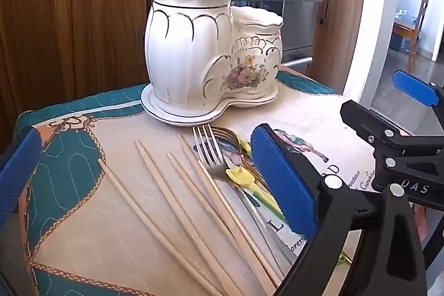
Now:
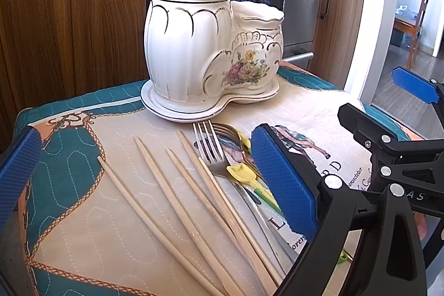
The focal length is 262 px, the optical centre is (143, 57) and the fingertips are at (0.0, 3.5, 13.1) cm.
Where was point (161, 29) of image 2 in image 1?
[161, 34]
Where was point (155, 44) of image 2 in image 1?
[156, 48]
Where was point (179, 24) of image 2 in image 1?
[180, 29]
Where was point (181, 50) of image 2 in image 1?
[181, 54]
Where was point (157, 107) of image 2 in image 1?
[157, 111]
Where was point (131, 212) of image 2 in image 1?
[131, 214]
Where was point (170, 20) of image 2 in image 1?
[171, 24]
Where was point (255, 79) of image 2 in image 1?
[254, 84]
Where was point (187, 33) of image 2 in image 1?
[187, 38]
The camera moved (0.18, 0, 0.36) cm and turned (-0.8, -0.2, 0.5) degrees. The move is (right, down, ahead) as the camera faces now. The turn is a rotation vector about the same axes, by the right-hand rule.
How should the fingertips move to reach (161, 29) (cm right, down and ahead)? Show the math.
In image 1: (161, 34)
Lens distortion: small
Corrected for the turn = (161, 34) rotated by (0.8, 0.2, -0.5) degrees = (162, 30)
Parallax in x = 162 - 161 = 1 px, too small to triangulate
Depth ≈ 23.8 cm
Right of the camera = (x - centre x) * depth / focal length = (161 - 143) * 23.8 / 262 = 1.6 cm
Down from the camera = (y - centre y) * depth / focal length = (29 - 57) * 23.8 / 262 = -2.5 cm
From the fingertips = (right, down, depth) - fingertips = (1.6, -2.5, 23.8) - (0.0, 3.5, 13.1) = (1.6, -6.0, 10.7) cm
Is that point where the fingertips would close? no
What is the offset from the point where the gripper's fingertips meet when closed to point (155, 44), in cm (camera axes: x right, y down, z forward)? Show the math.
In image 1: (156, 48)
Lens distortion: small
Corrected for the turn = (156, 48) rotated by (0.8, 0.2, -0.5) degrees = (157, 44)
Parallax in x = 157 - 155 = 2 px, too small to triangulate
Depth ≈ 24.7 cm
Right of the camera = (x - centre x) * depth / focal length = (155 - 143) * 24.7 / 262 = 1.1 cm
Down from the camera = (y - centre y) * depth / focal length = (44 - 57) * 24.7 / 262 = -1.2 cm
From the fingertips = (right, down, depth) - fingertips = (1.1, -1.2, 24.7) - (0.0, 3.5, 13.1) = (1.1, -4.7, 11.6) cm
Is that point where the fingertips would close? no
